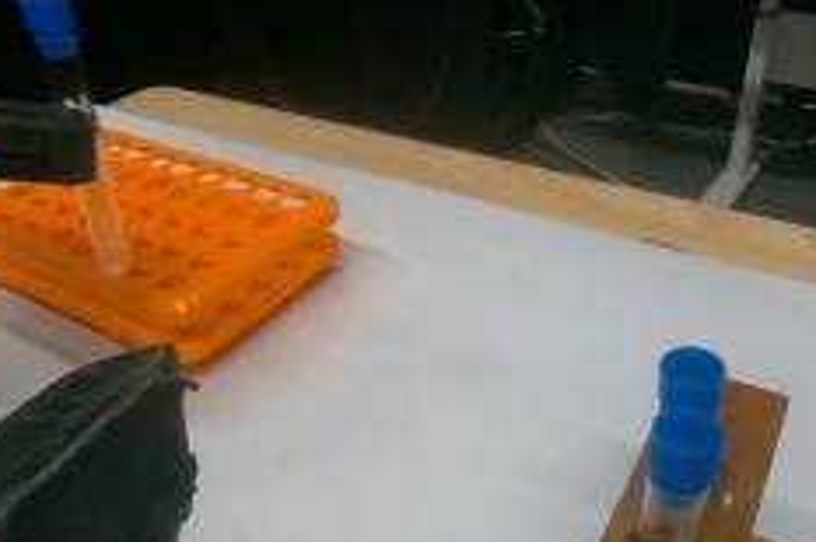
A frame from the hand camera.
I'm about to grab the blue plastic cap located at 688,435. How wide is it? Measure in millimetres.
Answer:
14 millimetres
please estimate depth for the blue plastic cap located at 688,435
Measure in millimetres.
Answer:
172 millimetres
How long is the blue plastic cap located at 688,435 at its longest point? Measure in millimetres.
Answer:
21 millimetres
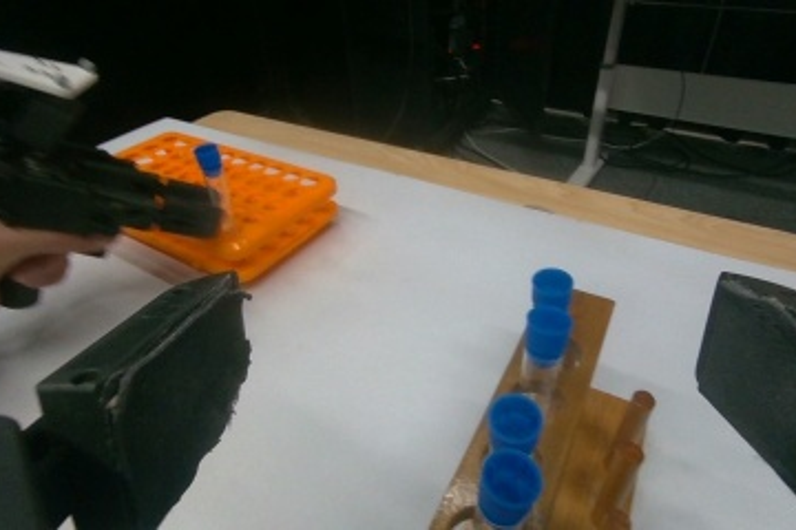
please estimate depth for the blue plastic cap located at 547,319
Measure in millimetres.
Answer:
176 millimetres
